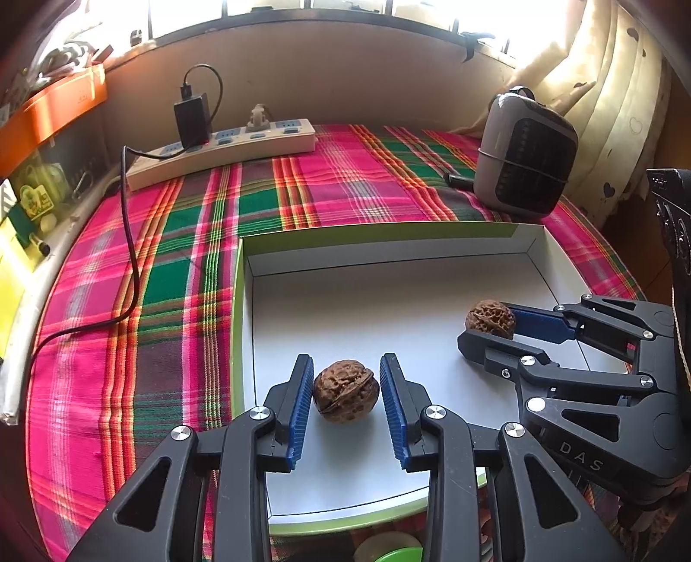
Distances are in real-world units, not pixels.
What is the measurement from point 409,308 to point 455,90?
492 mm

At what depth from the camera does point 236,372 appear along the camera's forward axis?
0.099 m

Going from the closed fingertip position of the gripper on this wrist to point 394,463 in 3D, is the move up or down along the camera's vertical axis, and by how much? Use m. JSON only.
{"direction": "down", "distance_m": 0.046}

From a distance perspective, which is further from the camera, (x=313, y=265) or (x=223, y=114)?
(x=223, y=114)

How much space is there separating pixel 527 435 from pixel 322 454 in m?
0.088

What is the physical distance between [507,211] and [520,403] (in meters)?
0.232

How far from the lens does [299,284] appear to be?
0.544 ft

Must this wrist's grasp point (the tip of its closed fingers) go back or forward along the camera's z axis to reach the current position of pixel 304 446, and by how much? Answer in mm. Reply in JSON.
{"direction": "back", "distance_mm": 21}

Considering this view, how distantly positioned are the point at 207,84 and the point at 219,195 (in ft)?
0.918

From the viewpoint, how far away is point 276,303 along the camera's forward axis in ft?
0.513

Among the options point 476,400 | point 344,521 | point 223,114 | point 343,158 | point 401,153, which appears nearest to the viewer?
point 344,521

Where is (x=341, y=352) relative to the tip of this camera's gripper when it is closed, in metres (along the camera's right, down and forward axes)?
(-0.002, -0.004, 0.011)

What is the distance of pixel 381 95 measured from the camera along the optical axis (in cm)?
37.9

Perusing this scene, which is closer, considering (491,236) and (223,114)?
(491,236)

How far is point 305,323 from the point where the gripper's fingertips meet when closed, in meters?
0.035

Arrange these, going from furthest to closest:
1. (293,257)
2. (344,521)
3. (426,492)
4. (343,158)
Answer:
(343,158), (293,257), (426,492), (344,521)

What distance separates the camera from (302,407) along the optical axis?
0.092 meters

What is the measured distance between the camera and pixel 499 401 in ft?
0.418

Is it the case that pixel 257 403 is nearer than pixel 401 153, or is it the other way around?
pixel 257 403

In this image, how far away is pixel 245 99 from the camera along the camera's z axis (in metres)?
0.339

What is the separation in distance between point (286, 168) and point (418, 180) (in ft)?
0.479

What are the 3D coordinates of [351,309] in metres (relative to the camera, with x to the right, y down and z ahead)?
(0.004, 0.009, 0.158)

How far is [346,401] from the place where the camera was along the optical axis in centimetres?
10.5

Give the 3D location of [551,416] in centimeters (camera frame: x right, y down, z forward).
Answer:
(7.3, 4.4, 6.6)

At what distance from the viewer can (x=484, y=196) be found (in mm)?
237

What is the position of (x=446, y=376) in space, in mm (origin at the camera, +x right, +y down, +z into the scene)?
(57, 46, 137)

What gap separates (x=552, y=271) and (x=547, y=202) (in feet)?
0.351
